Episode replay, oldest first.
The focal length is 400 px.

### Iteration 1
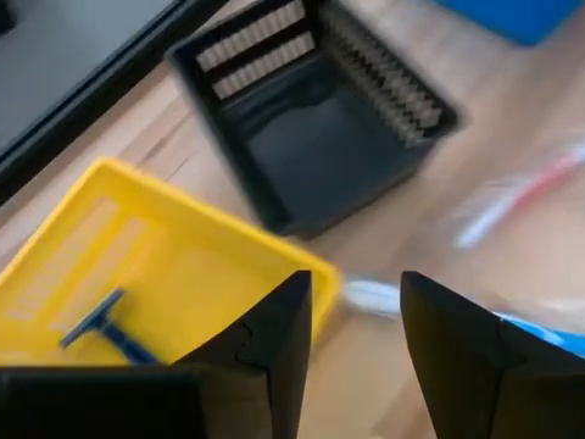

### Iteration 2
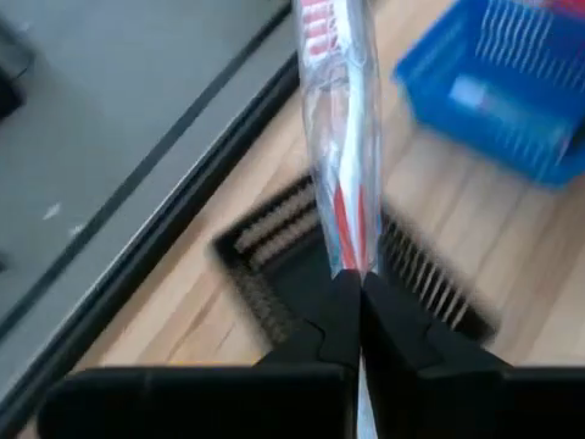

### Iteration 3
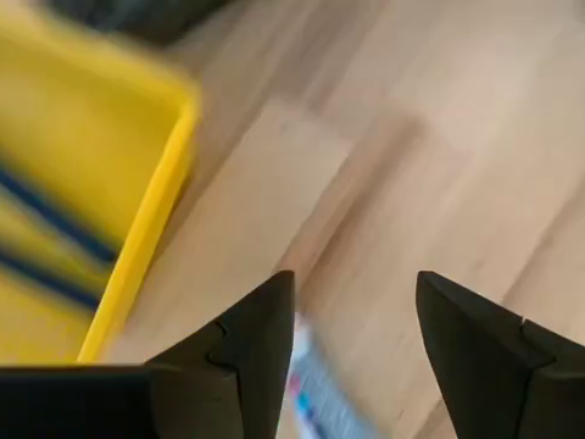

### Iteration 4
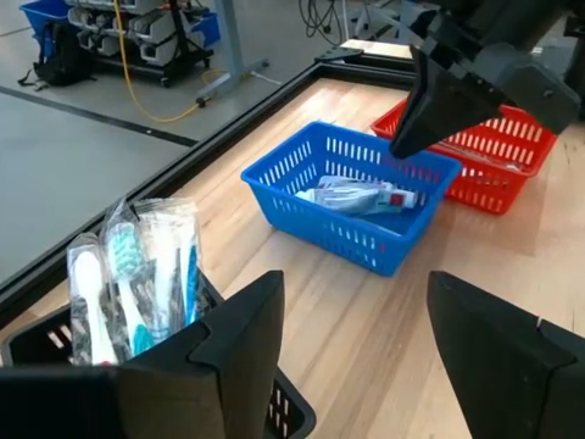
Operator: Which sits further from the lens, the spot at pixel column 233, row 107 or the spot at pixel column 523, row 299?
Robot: the spot at pixel column 233, row 107
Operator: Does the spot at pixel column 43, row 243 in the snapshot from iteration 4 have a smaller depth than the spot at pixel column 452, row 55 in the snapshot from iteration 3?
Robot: no
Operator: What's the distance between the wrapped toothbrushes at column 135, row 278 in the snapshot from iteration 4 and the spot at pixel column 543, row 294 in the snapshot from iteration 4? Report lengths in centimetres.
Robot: 28.6 cm
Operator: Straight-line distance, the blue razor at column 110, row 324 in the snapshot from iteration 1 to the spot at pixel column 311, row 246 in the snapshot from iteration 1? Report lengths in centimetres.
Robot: 12.3 cm
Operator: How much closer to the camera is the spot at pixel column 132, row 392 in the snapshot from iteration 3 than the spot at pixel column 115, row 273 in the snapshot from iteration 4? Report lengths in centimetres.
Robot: 21.0 cm
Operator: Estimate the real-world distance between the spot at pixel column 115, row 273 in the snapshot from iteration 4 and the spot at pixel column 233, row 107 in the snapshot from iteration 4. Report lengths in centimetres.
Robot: 249.2 cm
